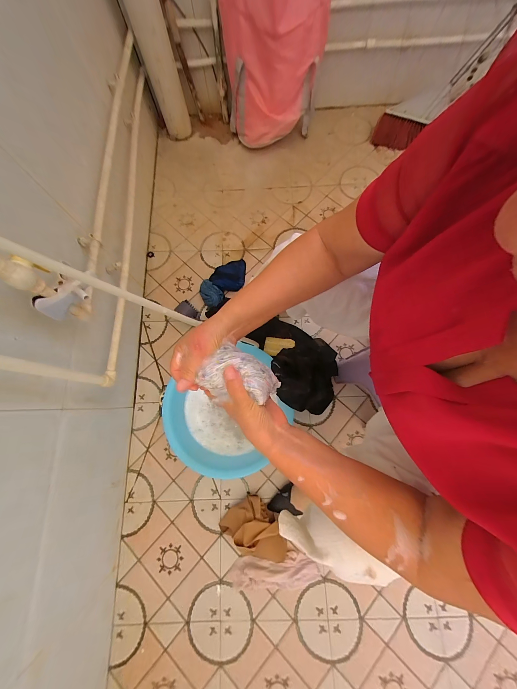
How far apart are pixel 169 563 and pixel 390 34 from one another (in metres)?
1.93

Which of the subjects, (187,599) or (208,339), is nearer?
(208,339)

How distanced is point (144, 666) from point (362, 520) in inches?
33.54

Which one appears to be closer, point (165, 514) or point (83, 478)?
point (83, 478)

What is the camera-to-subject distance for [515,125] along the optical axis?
14.9cm

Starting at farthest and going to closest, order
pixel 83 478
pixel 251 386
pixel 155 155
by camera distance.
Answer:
1. pixel 155 155
2. pixel 83 478
3. pixel 251 386

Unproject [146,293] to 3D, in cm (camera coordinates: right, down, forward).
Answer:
(-41.5, -19.0, 87.3)

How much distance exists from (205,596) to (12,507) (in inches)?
22.12

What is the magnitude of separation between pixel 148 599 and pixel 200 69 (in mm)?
1715

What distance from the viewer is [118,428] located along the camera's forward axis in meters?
0.71

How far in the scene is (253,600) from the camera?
65.4 centimetres

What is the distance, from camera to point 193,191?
0.96 metres

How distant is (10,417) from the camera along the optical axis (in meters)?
0.41

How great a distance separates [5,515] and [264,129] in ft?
4.43

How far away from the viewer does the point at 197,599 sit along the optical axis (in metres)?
0.66

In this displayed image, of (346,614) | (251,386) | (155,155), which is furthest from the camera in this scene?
(155,155)

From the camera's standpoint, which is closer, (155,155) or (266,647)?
(266,647)

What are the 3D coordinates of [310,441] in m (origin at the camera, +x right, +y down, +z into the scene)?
(0.070, 0.131, 0.318)

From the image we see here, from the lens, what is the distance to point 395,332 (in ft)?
0.87

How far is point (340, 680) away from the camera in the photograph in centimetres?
60.9

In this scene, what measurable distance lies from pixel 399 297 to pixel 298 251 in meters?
0.16

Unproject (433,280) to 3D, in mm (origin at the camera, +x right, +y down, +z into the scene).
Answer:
(160, -58, 216)

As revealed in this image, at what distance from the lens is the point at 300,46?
76.3 centimetres
